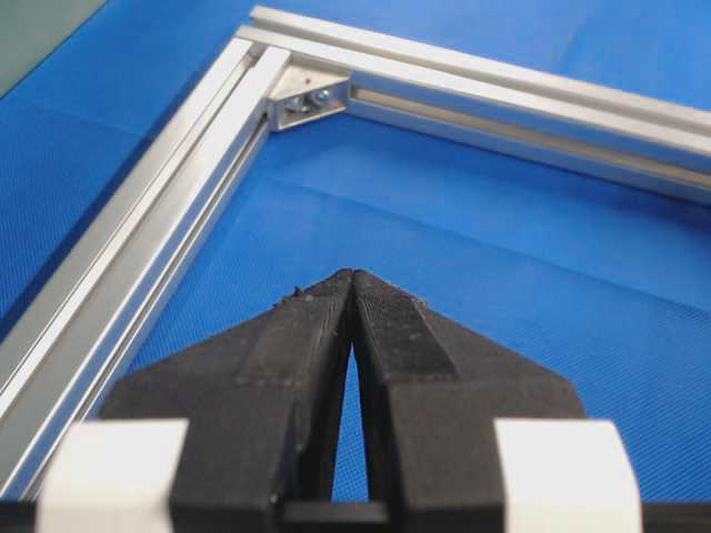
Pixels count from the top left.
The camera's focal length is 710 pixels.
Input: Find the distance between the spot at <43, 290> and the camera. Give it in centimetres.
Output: Maybe 24.4 cm.
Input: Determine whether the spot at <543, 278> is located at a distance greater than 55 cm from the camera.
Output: No
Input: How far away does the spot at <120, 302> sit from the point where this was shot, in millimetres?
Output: It's about 240 mm away.
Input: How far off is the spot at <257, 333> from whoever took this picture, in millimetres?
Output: Depth: 96 mm.
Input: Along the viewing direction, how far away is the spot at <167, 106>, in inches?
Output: Looks like 13.4 in.
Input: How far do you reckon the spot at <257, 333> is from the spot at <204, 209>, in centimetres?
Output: ~19.6 cm
